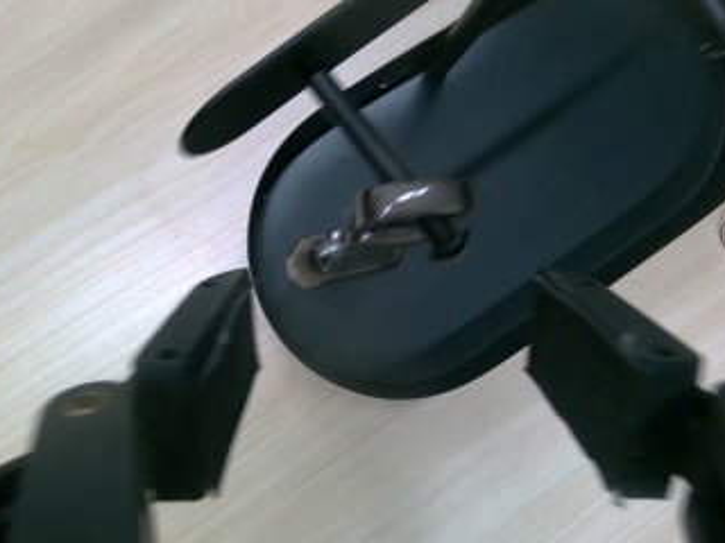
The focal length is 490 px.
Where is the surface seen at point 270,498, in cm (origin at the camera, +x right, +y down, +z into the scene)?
(-4.9, 12.2, 26.0)

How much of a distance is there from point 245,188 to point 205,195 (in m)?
0.022

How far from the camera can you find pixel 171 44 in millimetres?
254

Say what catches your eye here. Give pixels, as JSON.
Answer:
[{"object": "metal clasp", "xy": [384, 225]}]

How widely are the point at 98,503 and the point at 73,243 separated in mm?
237

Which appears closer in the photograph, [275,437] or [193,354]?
[193,354]

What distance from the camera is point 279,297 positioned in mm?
259

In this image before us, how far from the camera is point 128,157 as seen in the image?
0.252 meters

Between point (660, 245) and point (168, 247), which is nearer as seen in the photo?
point (168, 247)

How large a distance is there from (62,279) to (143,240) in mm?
46

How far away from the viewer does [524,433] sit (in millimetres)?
276

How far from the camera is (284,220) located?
0.259m

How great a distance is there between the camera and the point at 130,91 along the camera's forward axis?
0.827ft

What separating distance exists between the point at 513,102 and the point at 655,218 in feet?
0.344

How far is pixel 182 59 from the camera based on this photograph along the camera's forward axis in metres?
0.255

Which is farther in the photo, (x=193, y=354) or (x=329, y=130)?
(x=329, y=130)

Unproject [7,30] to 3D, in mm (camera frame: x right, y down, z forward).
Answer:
(-182, -124, 245)

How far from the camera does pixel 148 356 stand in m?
0.069
